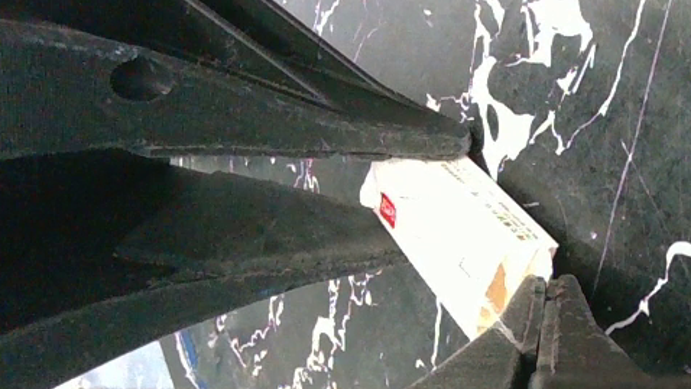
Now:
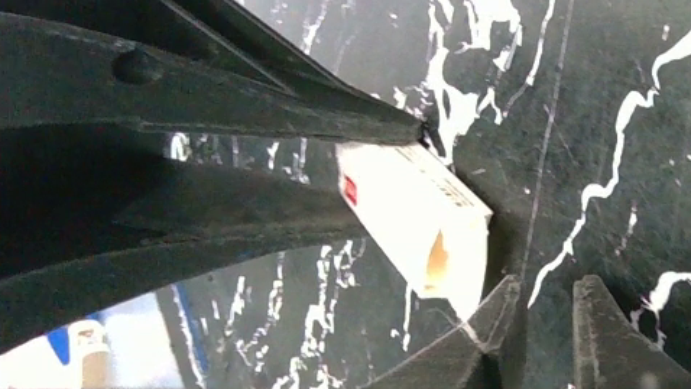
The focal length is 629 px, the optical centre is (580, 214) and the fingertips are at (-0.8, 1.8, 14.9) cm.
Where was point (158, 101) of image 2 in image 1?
[167, 120]
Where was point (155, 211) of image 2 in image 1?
[162, 241]
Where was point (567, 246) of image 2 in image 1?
[642, 305]
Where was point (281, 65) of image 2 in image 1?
[309, 64]
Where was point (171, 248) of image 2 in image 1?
[182, 288]
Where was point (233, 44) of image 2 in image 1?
[254, 40]
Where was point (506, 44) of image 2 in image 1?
[574, 63]
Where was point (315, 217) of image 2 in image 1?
[349, 243]
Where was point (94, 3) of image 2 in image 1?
out of view
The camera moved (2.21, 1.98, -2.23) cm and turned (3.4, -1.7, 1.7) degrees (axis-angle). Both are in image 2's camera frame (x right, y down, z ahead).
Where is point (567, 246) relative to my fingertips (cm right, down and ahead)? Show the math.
Same point in image 1: (642, 305)
Lens distortion: small
Without the rotation = (642, 305) rotated by (-3.4, 1.7, -1.7) degrees = (665, 342)
Parallax in x = 665 − 567 = 98 px
Pixels from centre = 665 − 580 = 85 px
Depth = (focal length × move right − pixels from centre × move ahead) / parallax = (629 × 2.21 − 85 × (-2.23)) / 98 = (1390.09 − (-189.55)) / 98 = 1579.64 / 98 = 16.1 cm
Right of the camera = (x − centre x) × depth / focal length = (567 − 580) × 16.1 / 629 = -0.3 cm
Down from the camera = (y − centre y) × depth / focal length = (246 − 214) × 16.1 / 629 = 0.8 cm
From the fingertips = (right, down, depth) − fingertips = (-0.3, 0.8, 16.1) − (-0.8, 1.8, 14.9) = (0.5, -1.0, 1.2) cm
Is that point where the fingertips would close? maybe
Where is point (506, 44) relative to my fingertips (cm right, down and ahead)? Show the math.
Same point in image 1: (574, 63)
Lens distortion: small
Without the rotation = (574, 63) rotated by (-3.4, 1.7, -1.7) degrees = (589, 102)
Parallax in x = 589 − 506 = 83 px
Pixels from centre = 589 − 580 = 9 px
Depth = (focal length × move right − pixels from centre × move ahead) / parallax = (629 × 2.21 − 9 × (-2.23)) / 83 = (1390.09 − (-20.07)) / 83 = 1410.16 / 83 = 17.0 cm
Right of the camera = (x − centre x) × depth / focal length = (506 − 580) × 17.0 / 629 = -2.0 cm
Down from the camera = (y − centre y) × depth / focal length = (44 − 214) × 17.0 / 629 = -4.6 cm
From the fingertips = (right, down, depth) − fingertips = (-2.0, -4.6, 17.0) − (-0.8, 1.8, 14.9) = (-1.2, -6.4, 2.1) cm
Is that point where the fingertips would close? no
